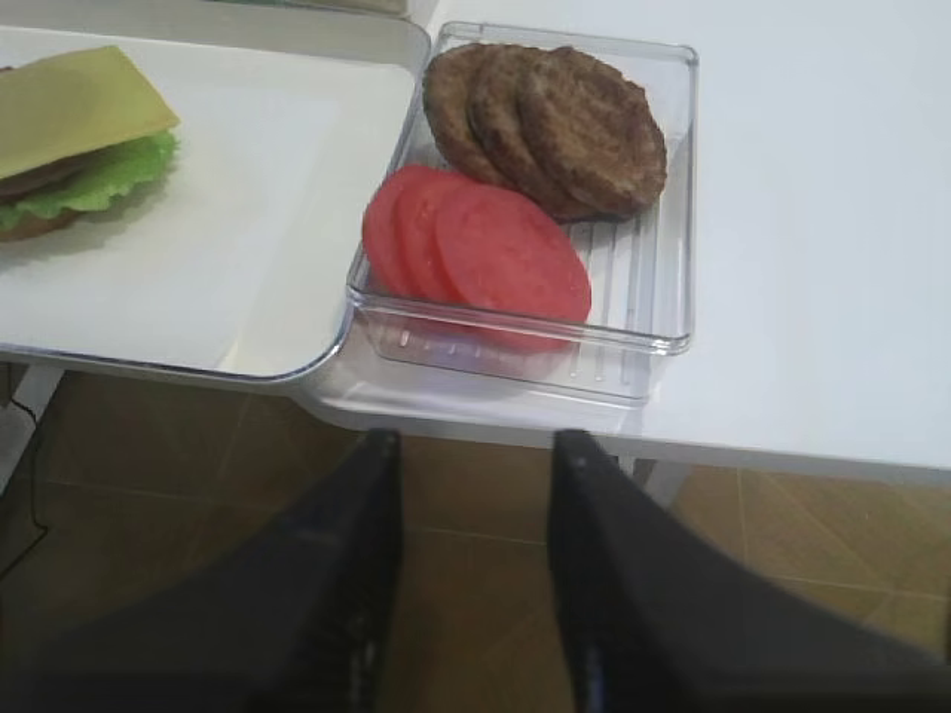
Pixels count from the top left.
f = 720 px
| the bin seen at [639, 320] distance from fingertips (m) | 0.22 |
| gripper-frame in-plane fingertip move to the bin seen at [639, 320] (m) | right: 0.07, down: 0.05 |
